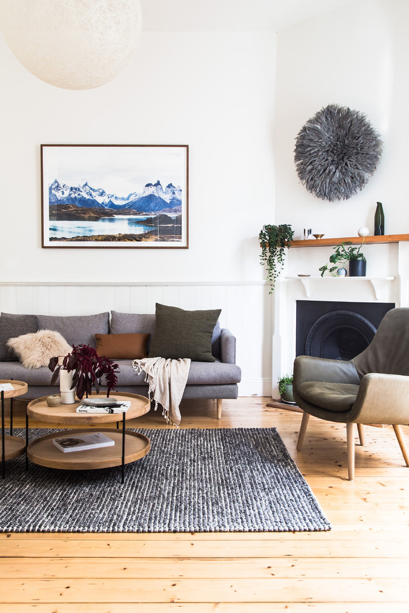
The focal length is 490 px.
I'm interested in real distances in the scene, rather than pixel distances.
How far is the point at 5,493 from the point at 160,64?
3989mm

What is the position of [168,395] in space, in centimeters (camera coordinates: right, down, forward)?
(-28, 69, 385)

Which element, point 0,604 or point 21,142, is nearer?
point 0,604

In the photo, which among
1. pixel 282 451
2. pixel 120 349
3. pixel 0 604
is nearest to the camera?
pixel 0 604

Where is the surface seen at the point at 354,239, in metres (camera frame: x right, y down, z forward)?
(1.28, -0.57, 4.21)

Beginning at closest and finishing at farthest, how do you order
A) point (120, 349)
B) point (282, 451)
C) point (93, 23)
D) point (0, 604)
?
1. point (0, 604)
2. point (93, 23)
3. point (282, 451)
4. point (120, 349)

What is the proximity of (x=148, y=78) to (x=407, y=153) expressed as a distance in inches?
97.9

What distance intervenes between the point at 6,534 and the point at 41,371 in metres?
1.78

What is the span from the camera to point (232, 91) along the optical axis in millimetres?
4785

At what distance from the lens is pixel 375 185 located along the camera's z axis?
426cm

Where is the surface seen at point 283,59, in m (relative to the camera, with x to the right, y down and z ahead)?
(0.75, -2.36, 4.72)

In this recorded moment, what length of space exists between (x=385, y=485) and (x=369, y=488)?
0.11 meters

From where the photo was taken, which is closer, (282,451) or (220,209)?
(282,451)

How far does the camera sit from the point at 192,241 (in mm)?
4848

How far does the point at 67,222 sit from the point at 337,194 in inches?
100

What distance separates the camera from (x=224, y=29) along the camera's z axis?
4.70m

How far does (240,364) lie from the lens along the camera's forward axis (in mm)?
4891

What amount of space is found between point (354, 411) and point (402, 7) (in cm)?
342

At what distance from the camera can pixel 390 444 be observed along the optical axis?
11.3 feet

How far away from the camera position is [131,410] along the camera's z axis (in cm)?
275

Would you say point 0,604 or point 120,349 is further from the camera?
point 120,349

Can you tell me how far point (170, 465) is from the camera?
2.98 metres

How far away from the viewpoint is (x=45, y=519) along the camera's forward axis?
2316mm
